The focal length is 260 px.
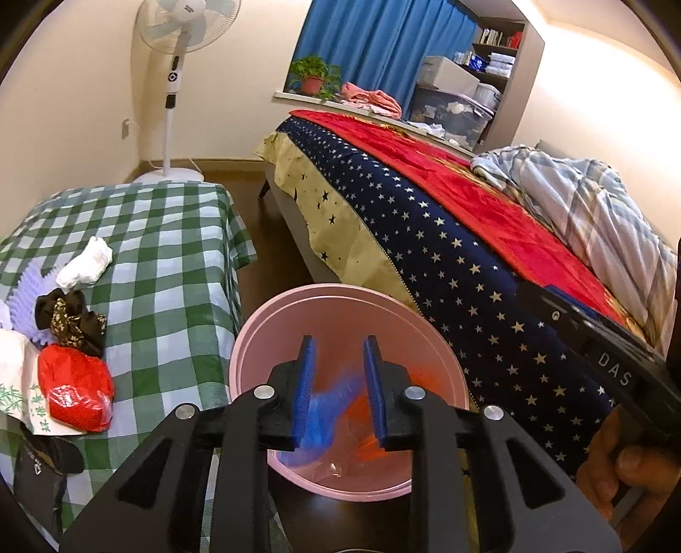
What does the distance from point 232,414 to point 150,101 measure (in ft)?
5.107

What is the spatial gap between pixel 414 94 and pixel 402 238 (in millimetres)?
2410

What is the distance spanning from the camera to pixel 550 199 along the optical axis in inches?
19.93

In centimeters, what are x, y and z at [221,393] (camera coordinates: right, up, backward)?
(-9.2, -9.0, -17.4)

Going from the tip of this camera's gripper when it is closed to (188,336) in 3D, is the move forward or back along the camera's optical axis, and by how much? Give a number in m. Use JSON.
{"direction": "forward", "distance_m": 0.067}

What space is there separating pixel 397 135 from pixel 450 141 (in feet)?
4.262

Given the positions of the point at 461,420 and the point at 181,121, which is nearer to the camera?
the point at 461,420

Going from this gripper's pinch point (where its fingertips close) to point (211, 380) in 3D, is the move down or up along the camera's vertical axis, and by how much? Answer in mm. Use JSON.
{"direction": "down", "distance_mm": 46}

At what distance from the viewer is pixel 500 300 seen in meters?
0.231

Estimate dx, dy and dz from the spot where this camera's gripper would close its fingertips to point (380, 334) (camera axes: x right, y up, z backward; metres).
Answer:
(0.054, -0.042, -0.214)

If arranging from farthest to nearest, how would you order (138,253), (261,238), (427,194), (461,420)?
(261,238) > (427,194) > (138,253) > (461,420)

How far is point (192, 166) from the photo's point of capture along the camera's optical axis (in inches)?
46.91

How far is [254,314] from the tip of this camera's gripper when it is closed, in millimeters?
151

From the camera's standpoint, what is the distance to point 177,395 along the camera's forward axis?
15.6 cm

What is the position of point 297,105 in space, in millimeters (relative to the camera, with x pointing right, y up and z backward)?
(-244, 977, -1245)

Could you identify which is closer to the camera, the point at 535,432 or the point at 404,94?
the point at 535,432

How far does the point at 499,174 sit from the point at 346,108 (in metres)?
1.077

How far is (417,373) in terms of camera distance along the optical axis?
0.313 meters

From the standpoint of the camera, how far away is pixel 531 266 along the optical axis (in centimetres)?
23.8

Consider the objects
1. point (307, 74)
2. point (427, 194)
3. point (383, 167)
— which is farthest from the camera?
point (307, 74)

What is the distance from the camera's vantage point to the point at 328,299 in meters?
0.326

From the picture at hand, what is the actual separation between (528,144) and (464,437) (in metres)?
2.845

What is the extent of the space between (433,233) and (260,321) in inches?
8.88

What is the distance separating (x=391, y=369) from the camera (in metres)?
0.095

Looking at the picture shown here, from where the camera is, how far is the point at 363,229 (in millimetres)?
413

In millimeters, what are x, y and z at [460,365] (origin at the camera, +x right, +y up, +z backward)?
(140, -103, -273)

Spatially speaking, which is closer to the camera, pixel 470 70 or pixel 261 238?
pixel 261 238
